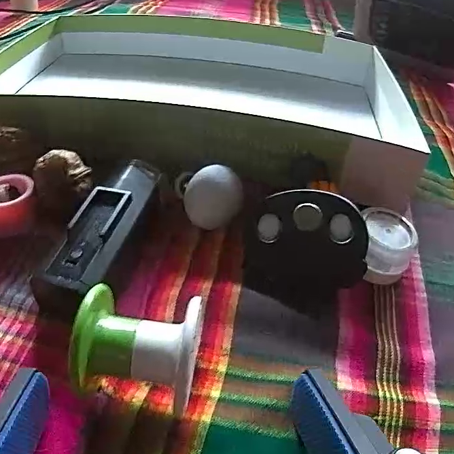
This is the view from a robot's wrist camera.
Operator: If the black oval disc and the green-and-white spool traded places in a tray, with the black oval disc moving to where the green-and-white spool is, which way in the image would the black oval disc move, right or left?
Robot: left
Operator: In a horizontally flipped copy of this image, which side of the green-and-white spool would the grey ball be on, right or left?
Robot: left
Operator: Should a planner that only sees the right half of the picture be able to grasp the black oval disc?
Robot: yes
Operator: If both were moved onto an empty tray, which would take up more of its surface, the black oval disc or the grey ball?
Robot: the black oval disc
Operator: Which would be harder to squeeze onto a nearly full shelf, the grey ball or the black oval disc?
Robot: the black oval disc
